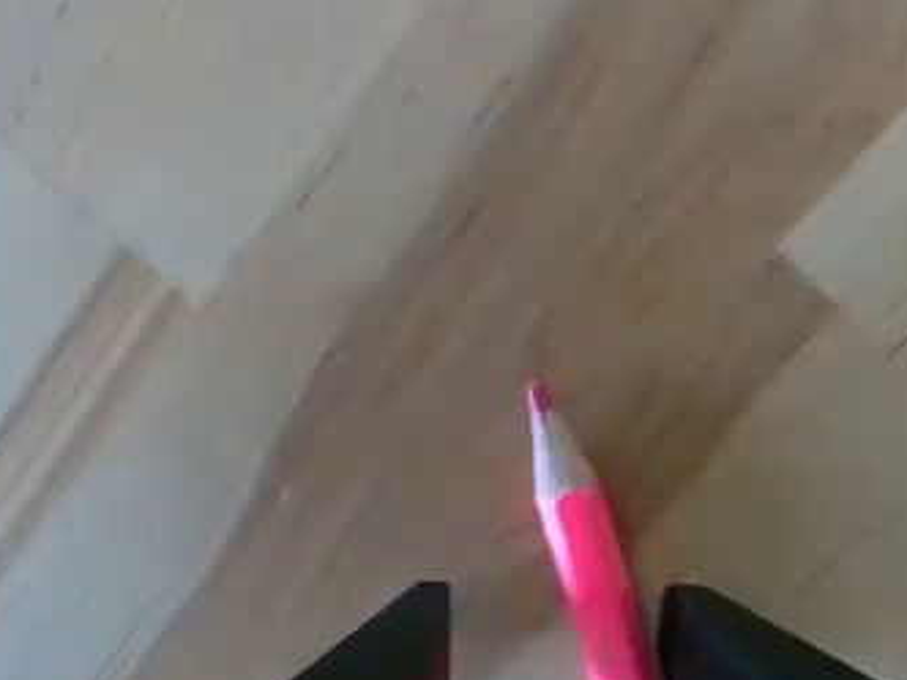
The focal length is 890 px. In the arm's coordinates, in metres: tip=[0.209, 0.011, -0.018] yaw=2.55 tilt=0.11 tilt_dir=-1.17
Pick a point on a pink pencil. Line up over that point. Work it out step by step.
Pink pencil: at (605, 618)
Spot straight below the gripper: (576, 628)
Error right in the image ≈ 0.003 m
Error up in the image ≈ 0.004 m
Image right, in the arm's axes = (cos(yaw), sin(yaw)) = (cos(2.55), sin(2.55)) = (-0.830, 0.558)
Image up, in the arm's axes = (-sin(yaw), cos(yaw)) = (-0.558, -0.830)
Move = error right * image right + error up * image up = 0.003 * (-0.830, 0.558) + 0.004 * (-0.558, -0.830) = (-0.005, -0.002) m
Goal = tip + move = (0.209, 0.011) + (-0.005, -0.002) = (0.204, 0.009) m
Length of the move = sqrt((-0.005)^2 + (-0.002)^2) = 0.005 m
Lined up already (within 0.02 m)? 0.005 < 0.02, so yes
